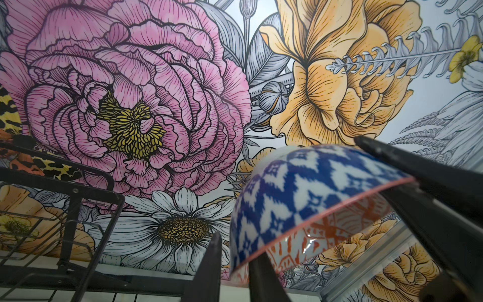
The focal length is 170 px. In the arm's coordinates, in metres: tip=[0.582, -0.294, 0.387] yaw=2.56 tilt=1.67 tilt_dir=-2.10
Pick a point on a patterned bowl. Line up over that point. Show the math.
Patterned bowl: pixel (311, 199)
Spot straight below the gripper: (234, 243)
Error right in the image ≈ 0.006 m
Error up in the image ≈ -0.016 m (measured parallel to the ground, though from here the point appears above the landing spot)
Image right, in the arm's axes = (cos(yaw), sin(yaw)) = (cos(2.56), sin(2.56)) = (-0.836, 0.549)
Image up, in the arm's axes = (-sin(yaw), cos(yaw)) = (-0.549, -0.836)
Move = error right × image right + error up × image up = 0.006 × (-0.836, 0.549) + (-0.016) × (-0.549, -0.836) = (0.004, 0.017) m
Target = tip + move = (0.582, -0.294) + (0.004, 0.017) = (0.586, -0.277) m
Distance to move = √(0.004² + 0.017²) = 0.017 m
Lined up to begin with (within 0.02 m)? 0.017 < 0.02, so yes
